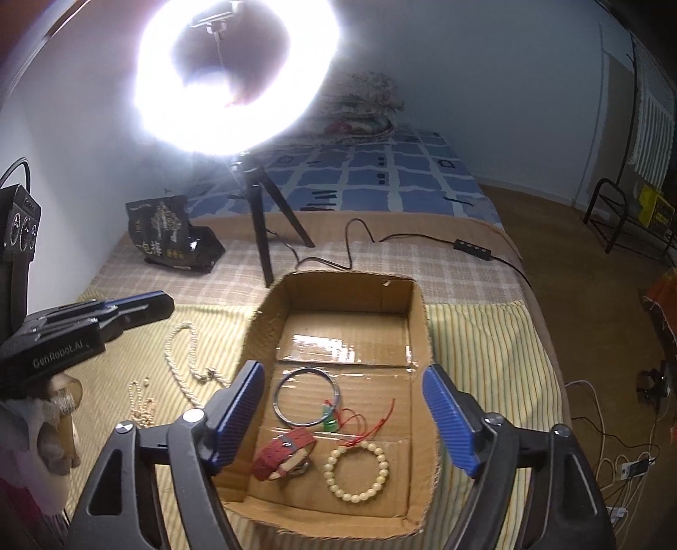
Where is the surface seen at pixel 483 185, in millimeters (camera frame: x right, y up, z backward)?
(927, 706, -1405)

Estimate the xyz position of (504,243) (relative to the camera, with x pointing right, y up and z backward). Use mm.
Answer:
(323, 100, -433)

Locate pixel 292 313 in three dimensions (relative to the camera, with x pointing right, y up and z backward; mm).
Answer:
(-63, -25, -338)

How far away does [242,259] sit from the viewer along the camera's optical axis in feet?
1.453

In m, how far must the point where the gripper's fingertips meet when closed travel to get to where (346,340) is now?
0.178

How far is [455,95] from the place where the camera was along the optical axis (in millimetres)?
1053

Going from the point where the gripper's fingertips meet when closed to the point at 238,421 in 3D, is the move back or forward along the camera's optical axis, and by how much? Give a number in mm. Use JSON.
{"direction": "back", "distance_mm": 46}

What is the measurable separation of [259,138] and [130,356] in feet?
1.243

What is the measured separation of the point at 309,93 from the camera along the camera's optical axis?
23.0cm

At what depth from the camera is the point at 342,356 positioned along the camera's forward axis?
29.2 cm

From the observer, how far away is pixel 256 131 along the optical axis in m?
0.264

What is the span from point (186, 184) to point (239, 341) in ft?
2.690

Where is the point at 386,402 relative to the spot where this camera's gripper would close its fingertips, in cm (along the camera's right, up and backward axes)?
(4.7, -7.6, -12.3)

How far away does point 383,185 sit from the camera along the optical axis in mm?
652

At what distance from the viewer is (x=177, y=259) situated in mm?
407

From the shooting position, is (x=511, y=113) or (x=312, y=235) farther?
(x=511, y=113)

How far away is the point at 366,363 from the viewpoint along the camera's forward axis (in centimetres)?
28.4

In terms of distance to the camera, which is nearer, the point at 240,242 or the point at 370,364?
the point at 370,364

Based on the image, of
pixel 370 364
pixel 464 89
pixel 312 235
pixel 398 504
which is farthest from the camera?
pixel 464 89

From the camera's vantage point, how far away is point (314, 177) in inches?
28.32

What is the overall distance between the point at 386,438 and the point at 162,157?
3.235 feet

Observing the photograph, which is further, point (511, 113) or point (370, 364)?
point (511, 113)

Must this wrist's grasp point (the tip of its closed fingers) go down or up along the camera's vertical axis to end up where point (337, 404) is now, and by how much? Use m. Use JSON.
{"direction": "down", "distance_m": 0.078}

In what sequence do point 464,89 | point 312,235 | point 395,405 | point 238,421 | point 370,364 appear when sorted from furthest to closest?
point 464,89, point 312,235, point 370,364, point 395,405, point 238,421

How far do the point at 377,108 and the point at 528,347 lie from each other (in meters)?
0.951

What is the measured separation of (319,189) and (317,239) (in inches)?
10.33

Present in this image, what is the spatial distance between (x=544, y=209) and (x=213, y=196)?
180.7 centimetres
